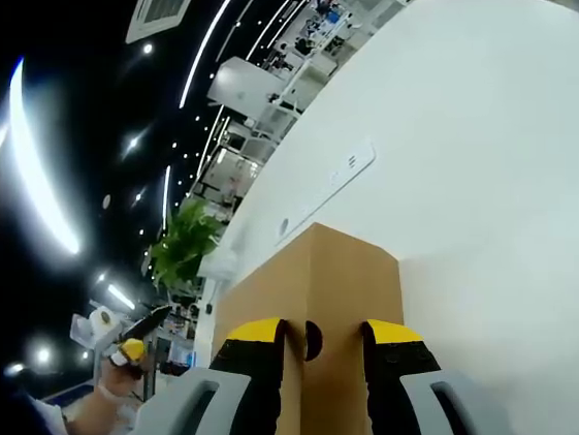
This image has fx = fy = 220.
1. The spot at column 483, row 189 or the spot at column 287, row 142: which one is farther away from the camera?
The spot at column 287, row 142 is deeper.
2. The spot at column 350, row 160 or the spot at column 177, row 187: which one is farther away from the camera?
The spot at column 177, row 187 is deeper.
3. The spot at column 473, row 287 or the spot at column 418, row 290: which one is farther away from the camera?
The spot at column 418, row 290 is deeper.
